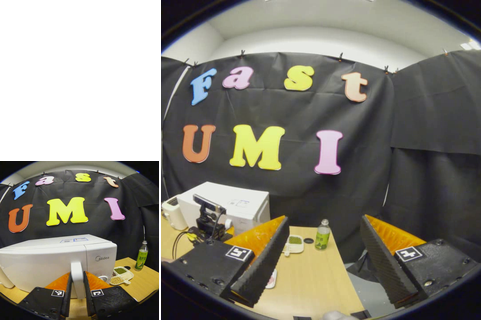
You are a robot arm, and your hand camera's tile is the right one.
Give the depth of point (355, 250) relative to the camera. 100.2 cm
how about the microwave at (235, 202), is it farther than 36 cm from the camera
True or false? true
Give me the direct distance from the dish at (294, 242) to the microwave at (235, 202). 36.6 cm
Is it point (318, 228) or point (382, 107) that's closer to the camera? point (318, 228)
